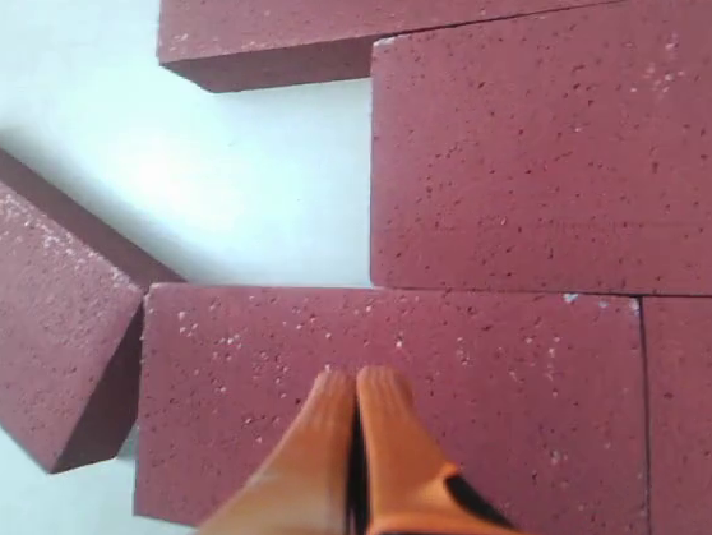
(1) Give the depth of the point at (160, 507) relative to the camera.
[A] 109.3 centimeters [B] 31.9 centimeters [C] 202.3 centimeters [D] 59.1 centimeters
Solution: B
(2) In terms of depth, which comes first from the camera: the point at (36, 316) or the point at (315, 397)?
[A] the point at (36, 316) [B] the point at (315, 397)
Solution: B
(3) which of the point at (51, 1) and the point at (267, 469) does the camera see from farther away
[A] the point at (51, 1) [B] the point at (267, 469)
Solution: A
(4) Does the camera see the point at (526, 111) at a greater distance than the point at (180, 368)?
[A] No [B] Yes
Solution: A
(5) How far do you reckon the point at (526, 111) is from the point at (36, 316)?
[A] 29.0 centimeters [B] 7.3 centimeters [C] 14.6 centimeters [D] 57.8 centimeters
Solution: A
